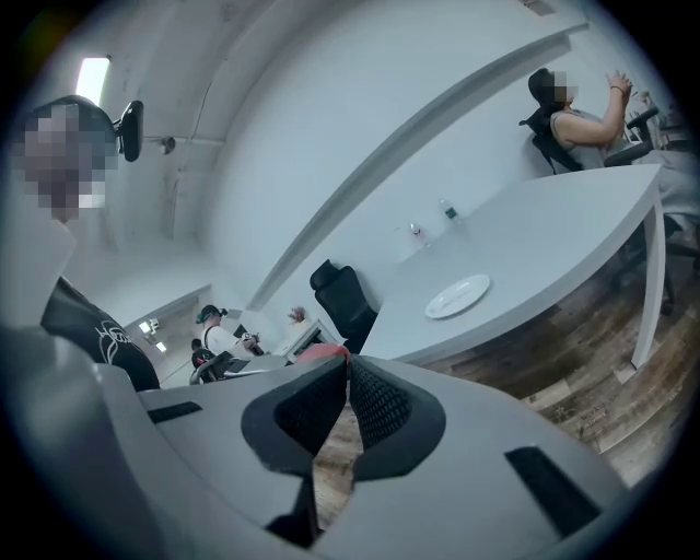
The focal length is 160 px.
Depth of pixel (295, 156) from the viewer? 1.12 m
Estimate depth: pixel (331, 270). 1.41 m
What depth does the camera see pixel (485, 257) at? 0.42 m
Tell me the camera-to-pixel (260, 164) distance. 1.25 m
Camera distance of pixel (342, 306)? 1.47 m
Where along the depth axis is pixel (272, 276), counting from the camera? 1.81 m
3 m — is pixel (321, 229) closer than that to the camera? yes
